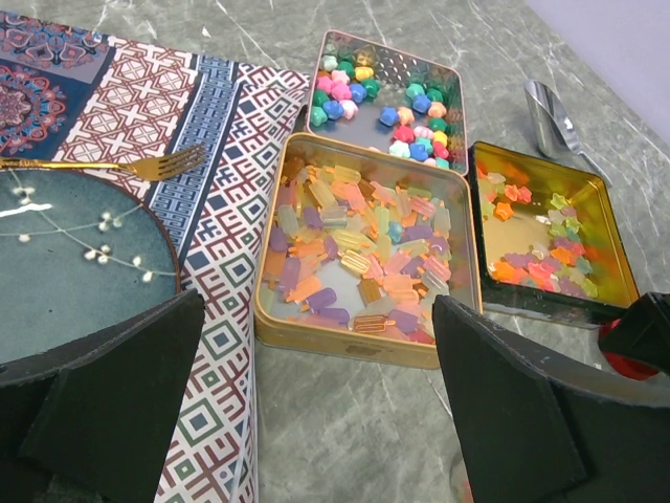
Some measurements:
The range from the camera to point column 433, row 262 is thirty-nine centimetres.
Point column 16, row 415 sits six centimetres from the camera.
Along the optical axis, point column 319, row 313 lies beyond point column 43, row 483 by twenty-seven centimetres.
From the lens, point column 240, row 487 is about twenty-seven centimetres away.
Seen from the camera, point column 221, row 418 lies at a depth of twenty-nine centimetres.
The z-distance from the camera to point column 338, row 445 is thirty-one centimetres.
